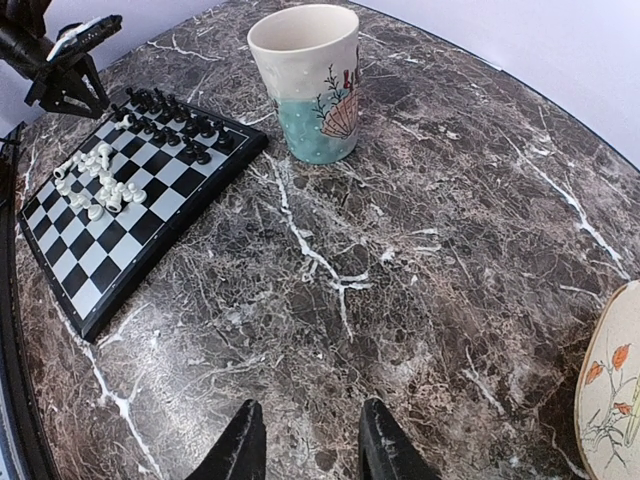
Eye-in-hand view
For the arm to point straight at the cream mug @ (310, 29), its up/down shift in the gripper's own frame is 14.4 centimeters up.
Compared with the fingertips, the board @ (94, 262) sits off to the side by 22.5 centimeters left.
The gripper's remaining advance to be level with the board is 20.4 centimeters.
The cream mug lies ahead of the gripper tips, along the gripper axis, by 27.2 centimeters.
